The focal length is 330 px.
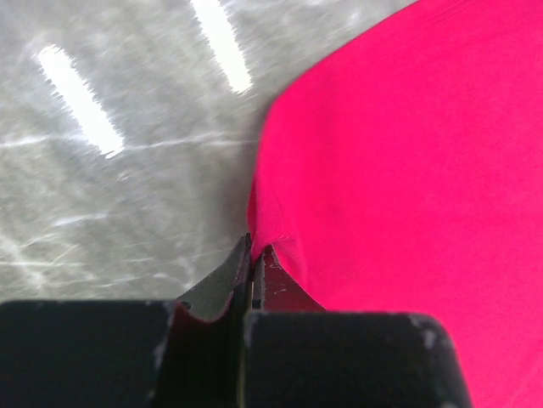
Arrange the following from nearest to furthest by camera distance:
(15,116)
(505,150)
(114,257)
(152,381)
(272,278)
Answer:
(152,381)
(272,278)
(15,116)
(114,257)
(505,150)

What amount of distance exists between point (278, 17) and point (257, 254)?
127mm

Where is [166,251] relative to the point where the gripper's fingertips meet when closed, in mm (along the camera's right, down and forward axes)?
(-56, 9, 49)

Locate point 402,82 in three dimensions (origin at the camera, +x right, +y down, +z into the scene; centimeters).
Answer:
(8.0, -7.5, 20.0)

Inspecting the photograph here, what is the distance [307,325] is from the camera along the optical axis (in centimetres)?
3.2

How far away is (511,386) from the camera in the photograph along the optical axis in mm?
306

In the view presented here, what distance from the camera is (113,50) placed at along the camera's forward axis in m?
0.159

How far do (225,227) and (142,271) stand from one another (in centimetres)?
5.6

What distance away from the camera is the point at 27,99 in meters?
0.158

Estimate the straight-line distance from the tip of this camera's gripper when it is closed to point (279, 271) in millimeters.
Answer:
49

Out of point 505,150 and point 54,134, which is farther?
point 505,150

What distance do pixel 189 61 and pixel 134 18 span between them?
0.102 feet

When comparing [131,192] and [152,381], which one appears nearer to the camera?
[152,381]

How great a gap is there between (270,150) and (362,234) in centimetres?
8.9

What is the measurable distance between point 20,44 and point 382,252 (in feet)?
0.781

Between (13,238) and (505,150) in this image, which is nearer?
(13,238)

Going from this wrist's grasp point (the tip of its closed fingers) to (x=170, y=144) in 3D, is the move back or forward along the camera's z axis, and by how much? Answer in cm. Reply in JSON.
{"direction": "forward", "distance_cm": 3.0}

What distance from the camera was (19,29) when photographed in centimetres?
14.8

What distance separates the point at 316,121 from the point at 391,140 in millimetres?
53

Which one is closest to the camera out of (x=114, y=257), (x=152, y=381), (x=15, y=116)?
(x=152, y=381)

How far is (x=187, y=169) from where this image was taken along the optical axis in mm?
186

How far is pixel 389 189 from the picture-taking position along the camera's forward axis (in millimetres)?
223

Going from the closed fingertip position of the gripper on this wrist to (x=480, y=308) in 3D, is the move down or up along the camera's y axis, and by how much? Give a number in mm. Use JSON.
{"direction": "down", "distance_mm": 68}

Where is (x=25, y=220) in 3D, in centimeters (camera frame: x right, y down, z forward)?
(-13.0, 0.8, 17.4)

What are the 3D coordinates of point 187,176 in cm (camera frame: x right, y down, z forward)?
(-4.7, -1.7, 18.7)

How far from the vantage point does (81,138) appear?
0.168 m

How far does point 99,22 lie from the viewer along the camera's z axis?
0.507 ft
